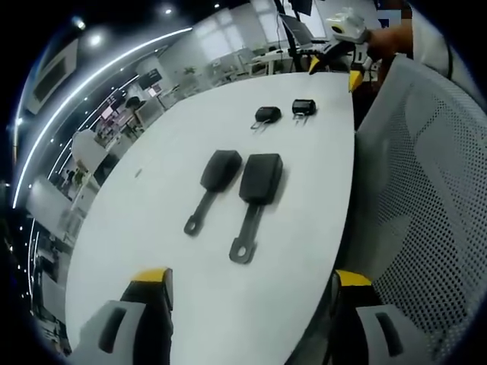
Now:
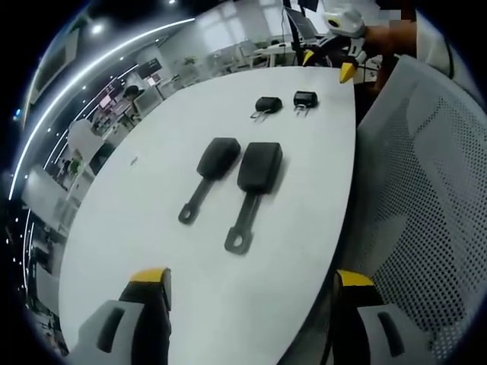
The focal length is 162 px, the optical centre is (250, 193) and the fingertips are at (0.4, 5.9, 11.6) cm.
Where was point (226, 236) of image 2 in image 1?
[230, 247]
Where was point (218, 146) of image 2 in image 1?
[219, 158]
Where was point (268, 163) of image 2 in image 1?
[268, 175]
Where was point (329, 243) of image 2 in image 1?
[330, 251]
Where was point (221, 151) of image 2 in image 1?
[223, 164]
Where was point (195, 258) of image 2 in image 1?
[201, 267]
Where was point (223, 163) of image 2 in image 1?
[225, 176]
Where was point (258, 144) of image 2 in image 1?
[258, 155]
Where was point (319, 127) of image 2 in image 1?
[317, 135]
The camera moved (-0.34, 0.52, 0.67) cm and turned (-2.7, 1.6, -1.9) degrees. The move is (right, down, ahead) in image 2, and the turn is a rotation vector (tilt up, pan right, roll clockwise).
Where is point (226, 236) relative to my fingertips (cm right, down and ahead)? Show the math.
Match in image 1: (230, 247)
Lens distortion: small
With the camera's turn undone = (230, 247) rotated by (2.7, -1.6, 1.9) degrees = (224, 238)
Parallax in x = 224 - 226 = -2 px, too small to triangulate
Depth by eye ~ 19.0 cm
Right of the camera ~ -2.9 cm
Down from the camera ~ 5.3 cm
From the fingertips = (right, down, depth) - fingertips = (-2.9, 5.3, 19.0) - (0.4, 5.9, 11.6) = (-3.3, -0.6, 7.4) cm
Between the fingers? no
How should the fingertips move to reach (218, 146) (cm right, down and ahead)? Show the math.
Match in image 1: (219, 158)
Lens distortion: small
With the camera's turn undone = (219, 158) rotated by (2.7, -1.6, 1.9) degrees = (215, 149)
Parallax in x = 215 - 218 = -3 px, too small to triangulate
Depth by eye ~ 25.3 cm
Right of the camera ~ -5.3 cm
Down from the camera ~ -7.7 cm
From the fingertips = (right, down, depth) - fingertips = (-5.3, -7.7, 25.3) - (0.4, 5.9, 11.6) = (-5.7, -13.6, 13.7) cm
Between the fingers? no
